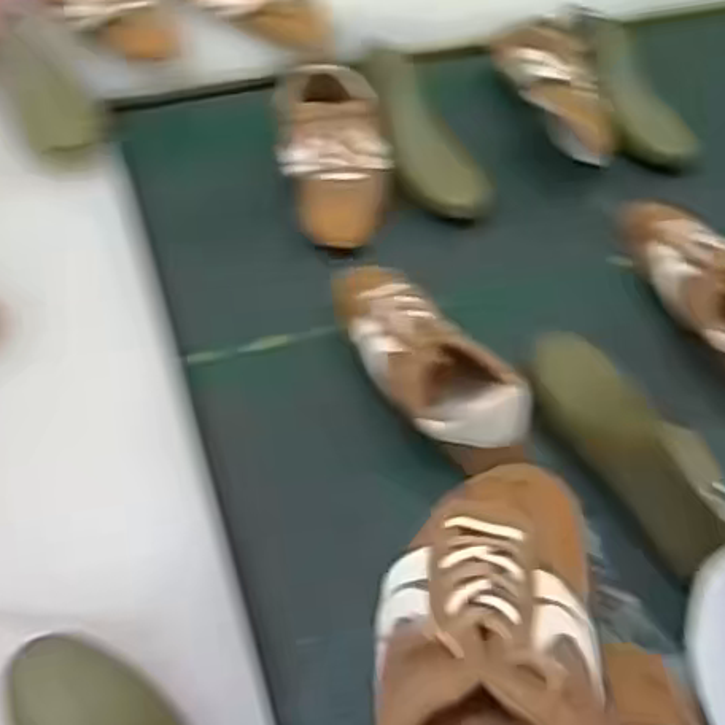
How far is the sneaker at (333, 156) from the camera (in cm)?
104.7
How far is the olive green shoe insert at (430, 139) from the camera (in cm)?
106.7
